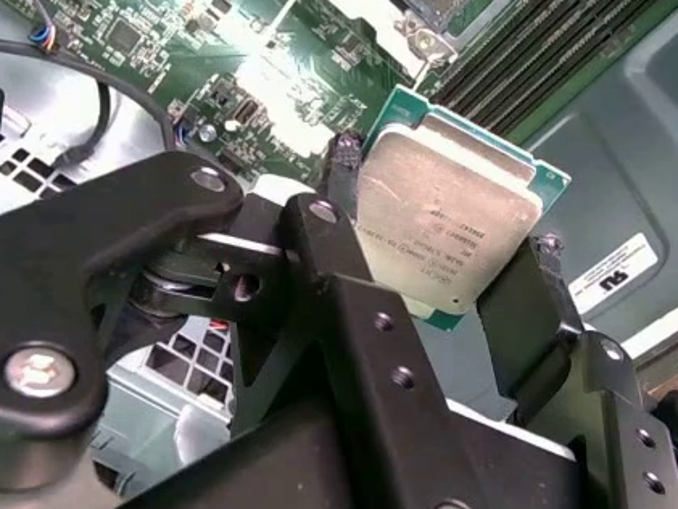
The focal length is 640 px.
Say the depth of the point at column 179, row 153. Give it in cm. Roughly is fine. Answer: 11 cm
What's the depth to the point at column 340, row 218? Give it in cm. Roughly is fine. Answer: 12 cm
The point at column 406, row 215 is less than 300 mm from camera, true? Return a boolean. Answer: true
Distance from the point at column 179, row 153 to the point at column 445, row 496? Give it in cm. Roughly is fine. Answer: 7 cm
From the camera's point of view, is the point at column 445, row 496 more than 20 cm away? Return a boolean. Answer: false
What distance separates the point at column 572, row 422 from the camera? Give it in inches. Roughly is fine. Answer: 4 in
